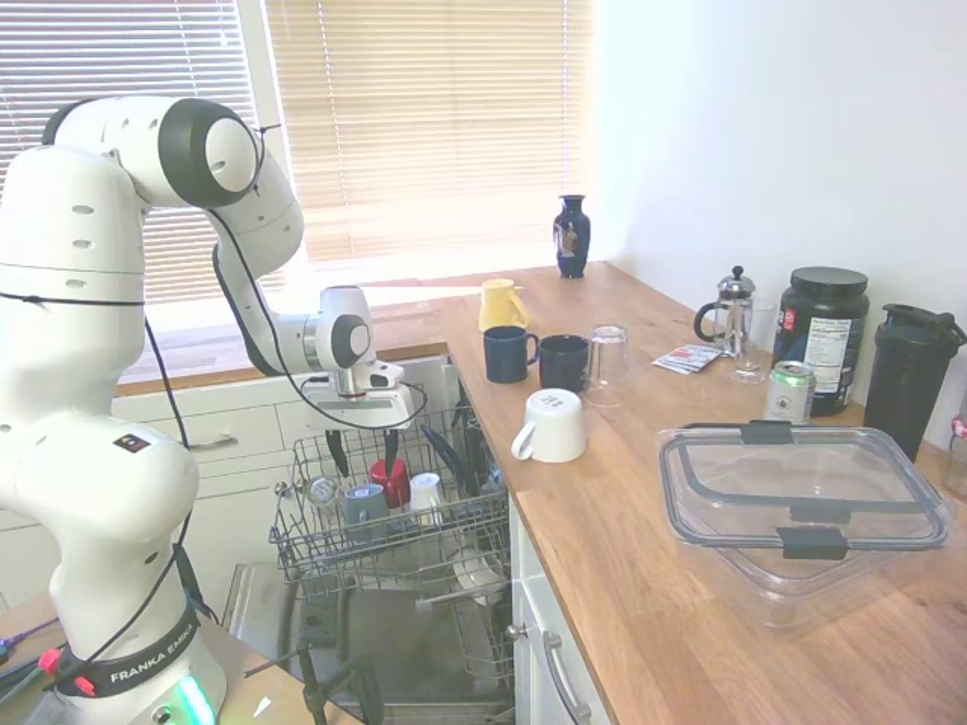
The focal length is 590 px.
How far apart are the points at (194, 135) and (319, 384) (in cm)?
57.9
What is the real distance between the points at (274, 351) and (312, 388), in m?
0.155
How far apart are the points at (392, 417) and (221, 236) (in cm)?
42.9
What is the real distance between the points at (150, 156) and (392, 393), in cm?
55.1
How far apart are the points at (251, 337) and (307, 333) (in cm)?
8.7
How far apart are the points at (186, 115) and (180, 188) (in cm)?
6.6
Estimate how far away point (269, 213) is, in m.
0.722
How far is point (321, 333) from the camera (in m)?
0.903
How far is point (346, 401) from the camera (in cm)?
105.3
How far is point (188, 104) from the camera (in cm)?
55.1
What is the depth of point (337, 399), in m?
1.055
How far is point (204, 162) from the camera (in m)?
0.556
